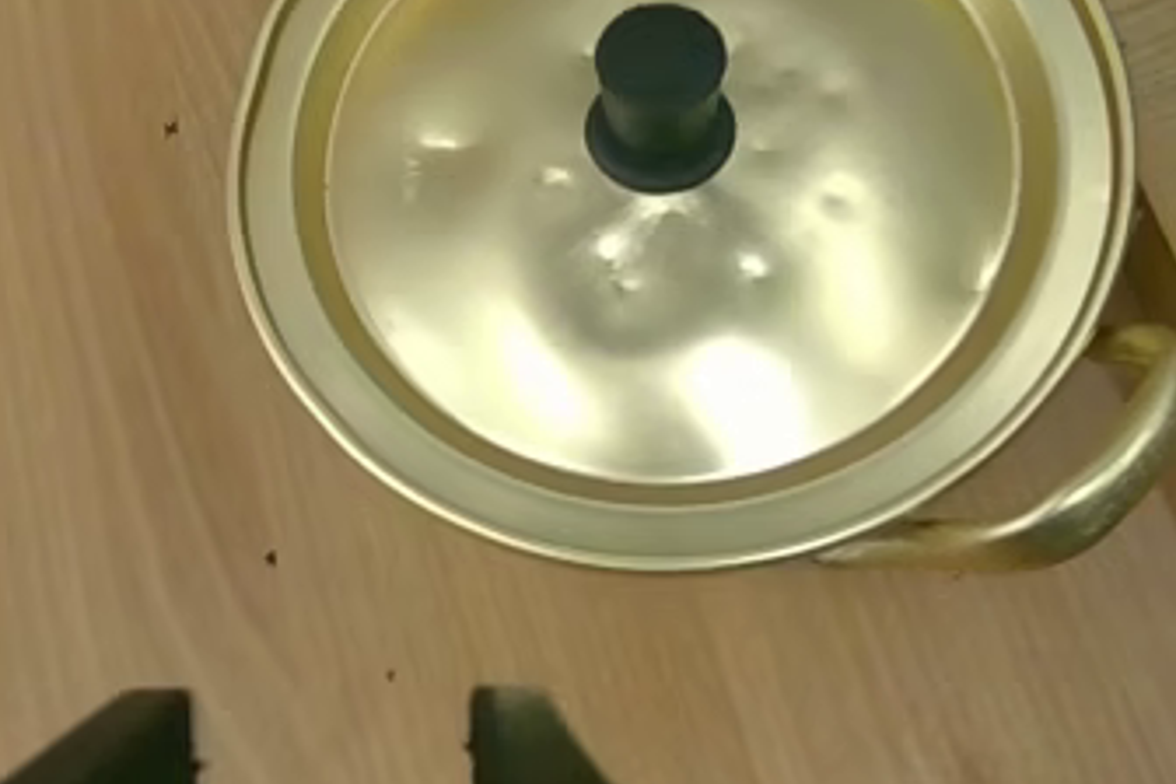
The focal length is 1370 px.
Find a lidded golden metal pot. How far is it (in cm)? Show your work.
Position in the image: (271, 239)
Edge pixels: (232, 168), (1135, 168)
Size in pixels = 1135 - 232 = 903 px
Actual size: about 17.1 cm
Depth = focal length * actual size / size in pixels = 1370 * 17.1 / 903 = 25.9 cm
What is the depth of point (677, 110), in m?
0.235
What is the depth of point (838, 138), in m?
0.256
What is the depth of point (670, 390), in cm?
24.9
